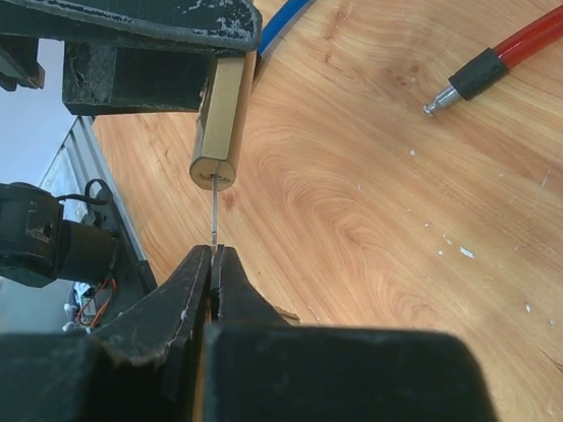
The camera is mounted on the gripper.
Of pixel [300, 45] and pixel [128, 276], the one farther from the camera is pixel [128, 276].
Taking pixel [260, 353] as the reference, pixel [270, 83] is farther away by 351 millimetres.
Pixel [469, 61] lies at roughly 272 millimetres from the camera.
